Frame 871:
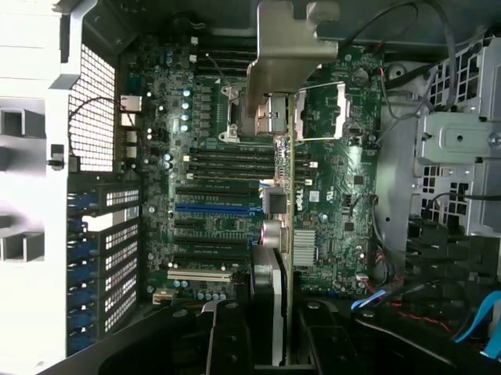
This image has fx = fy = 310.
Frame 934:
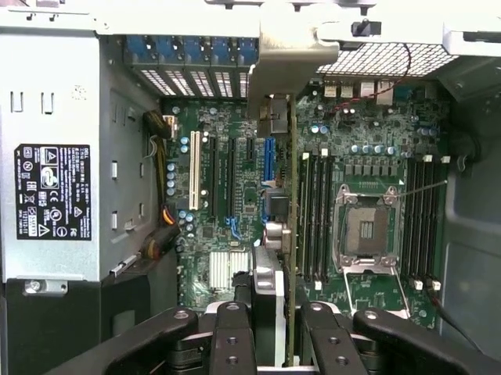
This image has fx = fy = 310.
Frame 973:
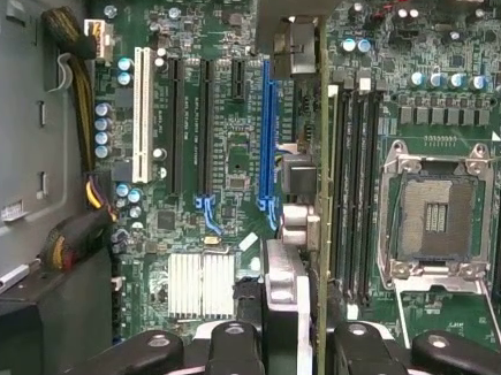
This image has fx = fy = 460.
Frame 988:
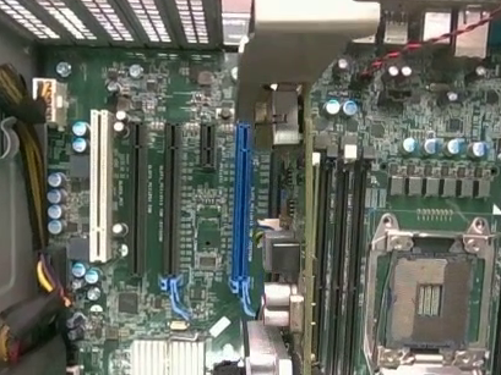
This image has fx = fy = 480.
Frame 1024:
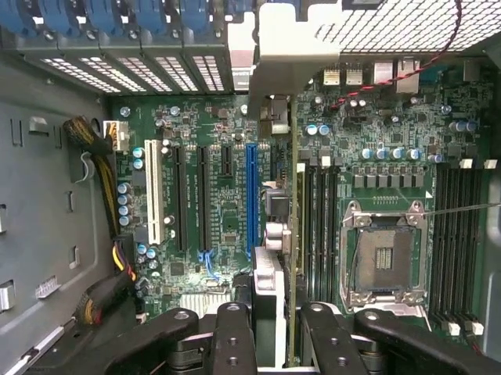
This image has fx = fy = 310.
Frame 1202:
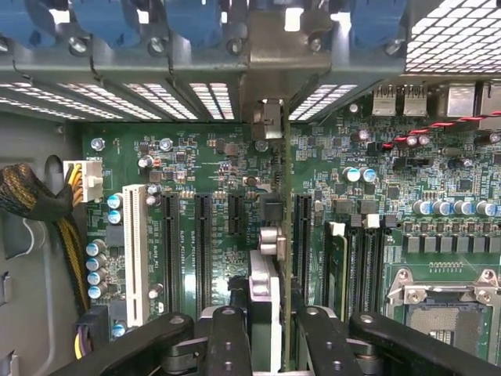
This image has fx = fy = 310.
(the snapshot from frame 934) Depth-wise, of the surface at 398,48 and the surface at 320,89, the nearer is the surface at 398,48.
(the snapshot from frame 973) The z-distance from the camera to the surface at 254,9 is 0.289 metres.
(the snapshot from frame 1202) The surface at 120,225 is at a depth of 0.189 metres.
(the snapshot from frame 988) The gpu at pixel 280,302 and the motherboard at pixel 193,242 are 0.152 metres apart.
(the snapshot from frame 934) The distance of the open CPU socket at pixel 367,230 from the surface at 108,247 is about 0.272 metres.
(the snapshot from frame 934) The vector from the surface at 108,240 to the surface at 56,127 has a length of 0.085 metres.
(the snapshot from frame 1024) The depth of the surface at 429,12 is 0.159 metres.
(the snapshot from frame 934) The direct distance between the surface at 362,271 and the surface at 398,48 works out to 0.228 metres.
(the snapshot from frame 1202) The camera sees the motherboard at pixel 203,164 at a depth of 0.190 metres.
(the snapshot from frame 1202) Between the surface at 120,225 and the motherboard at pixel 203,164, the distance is 0.063 metres.
